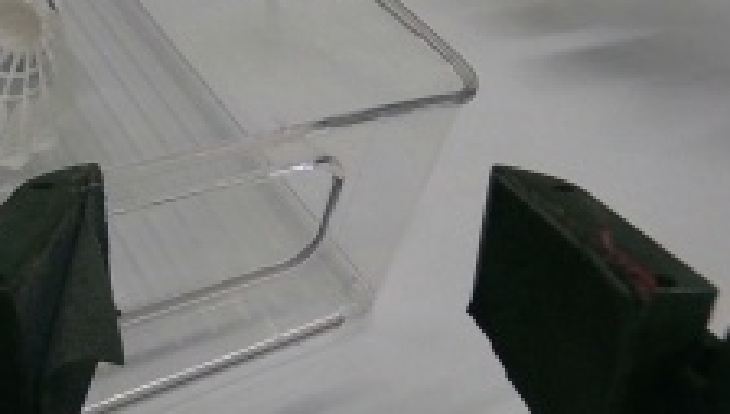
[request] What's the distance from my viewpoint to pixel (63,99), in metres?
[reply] Around 0.237 metres.
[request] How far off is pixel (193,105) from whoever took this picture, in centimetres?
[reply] About 25.9 centimetres.
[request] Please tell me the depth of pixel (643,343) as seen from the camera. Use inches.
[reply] About 3.2 inches.
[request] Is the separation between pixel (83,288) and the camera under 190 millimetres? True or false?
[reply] True
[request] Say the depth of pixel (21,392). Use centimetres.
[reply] Roughly 7.0 centimetres from the viewpoint.
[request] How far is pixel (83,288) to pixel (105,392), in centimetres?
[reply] Close to 8.4 centimetres.
